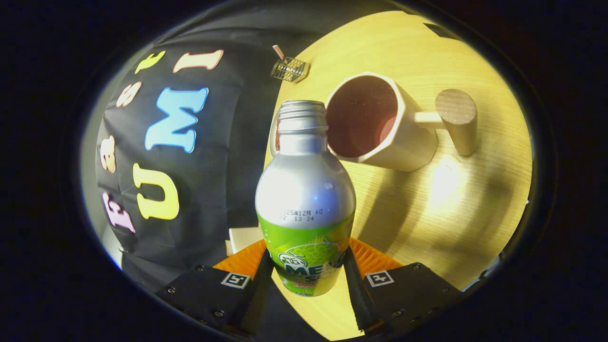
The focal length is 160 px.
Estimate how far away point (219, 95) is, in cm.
56.0
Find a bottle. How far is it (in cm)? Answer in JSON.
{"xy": [305, 191], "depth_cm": 7.7}
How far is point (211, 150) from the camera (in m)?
0.608
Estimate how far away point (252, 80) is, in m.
0.610
